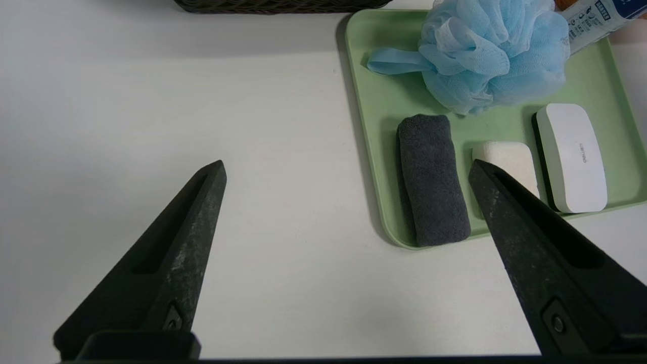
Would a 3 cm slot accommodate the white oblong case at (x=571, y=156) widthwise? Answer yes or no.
no
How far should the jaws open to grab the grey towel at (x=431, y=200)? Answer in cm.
about 4.9 cm
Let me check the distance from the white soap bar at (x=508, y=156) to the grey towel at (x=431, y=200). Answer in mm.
about 116 mm
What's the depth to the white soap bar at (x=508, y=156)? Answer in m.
about 0.347 m
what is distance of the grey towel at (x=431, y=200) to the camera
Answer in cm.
about 30.3 cm
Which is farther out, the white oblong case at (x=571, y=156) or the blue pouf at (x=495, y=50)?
the white oblong case
